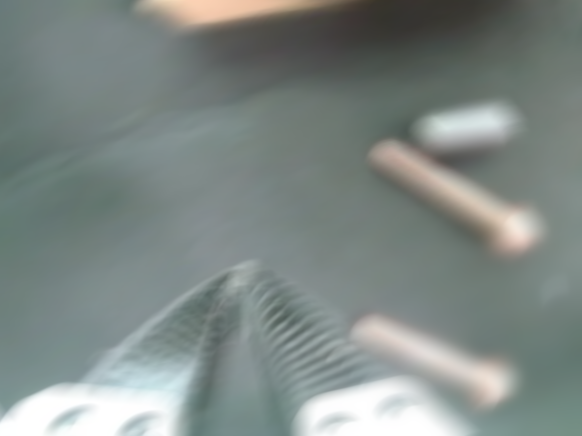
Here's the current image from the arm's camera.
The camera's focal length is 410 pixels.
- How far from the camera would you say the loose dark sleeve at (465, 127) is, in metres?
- 0.185 m
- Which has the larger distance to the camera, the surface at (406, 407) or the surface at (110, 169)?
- the surface at (110, 169)
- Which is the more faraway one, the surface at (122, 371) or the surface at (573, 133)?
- the surface at (573, 133)
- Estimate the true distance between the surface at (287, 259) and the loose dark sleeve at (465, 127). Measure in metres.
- 0.104 m
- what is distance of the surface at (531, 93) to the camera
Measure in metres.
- 0.186 m
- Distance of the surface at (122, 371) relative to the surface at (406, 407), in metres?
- 0.055 m
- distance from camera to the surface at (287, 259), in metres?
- 0.210 m
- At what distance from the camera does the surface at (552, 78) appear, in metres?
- 0.184 m
